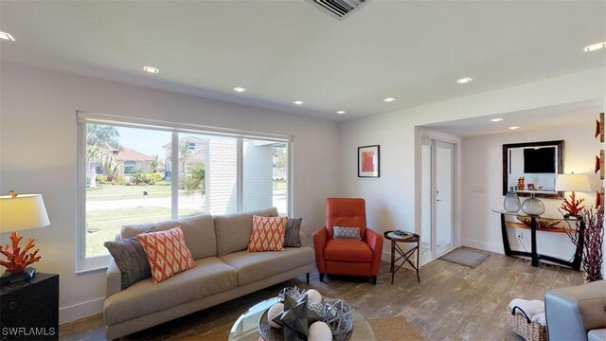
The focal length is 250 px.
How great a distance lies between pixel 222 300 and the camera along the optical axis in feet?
8.04

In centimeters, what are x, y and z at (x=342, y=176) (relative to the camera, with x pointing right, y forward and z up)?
(74, 480, -12)

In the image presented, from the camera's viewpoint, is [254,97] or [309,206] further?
[309,206]

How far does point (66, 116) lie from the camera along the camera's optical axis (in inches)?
96.3

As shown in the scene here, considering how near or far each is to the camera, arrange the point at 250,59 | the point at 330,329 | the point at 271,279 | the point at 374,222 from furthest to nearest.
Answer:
the point at 374,222 → the point at 271,279 → the point at 250,59 → the point at 330,329

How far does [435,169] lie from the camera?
13.6 feet

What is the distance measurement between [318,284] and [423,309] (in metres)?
1.20

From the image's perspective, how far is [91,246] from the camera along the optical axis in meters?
2.64

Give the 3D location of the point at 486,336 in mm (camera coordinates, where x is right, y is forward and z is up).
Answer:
(1581, 2195, -1434)

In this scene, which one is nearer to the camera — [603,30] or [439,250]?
[603,30]

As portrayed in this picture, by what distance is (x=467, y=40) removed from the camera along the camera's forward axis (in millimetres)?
1820

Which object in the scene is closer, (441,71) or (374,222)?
(441,71)

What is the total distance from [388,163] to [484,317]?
7.31 ft

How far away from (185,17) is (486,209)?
211 inches

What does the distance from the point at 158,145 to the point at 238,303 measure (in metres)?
2.05

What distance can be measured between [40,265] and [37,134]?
3.91 feet

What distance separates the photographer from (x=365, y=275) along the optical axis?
3.18 meters

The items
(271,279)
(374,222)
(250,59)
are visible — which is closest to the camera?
(250,59)

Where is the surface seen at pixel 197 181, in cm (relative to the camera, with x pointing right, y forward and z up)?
(-138, 333, -14)

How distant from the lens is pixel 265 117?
385 centimetres

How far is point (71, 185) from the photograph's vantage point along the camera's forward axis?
2469mm

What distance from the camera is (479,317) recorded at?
2475mm

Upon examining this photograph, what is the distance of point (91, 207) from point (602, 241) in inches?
199
